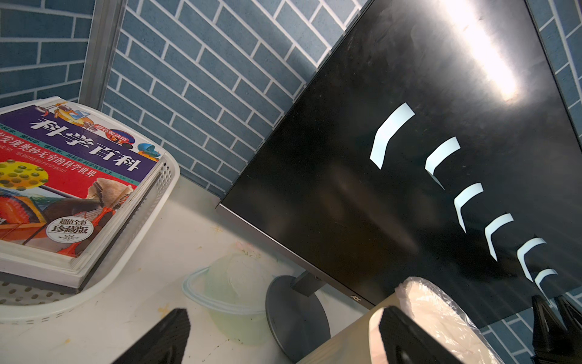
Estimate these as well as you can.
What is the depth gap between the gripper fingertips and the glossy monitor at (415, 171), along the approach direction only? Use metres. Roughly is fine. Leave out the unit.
0.19
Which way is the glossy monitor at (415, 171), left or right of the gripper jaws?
right
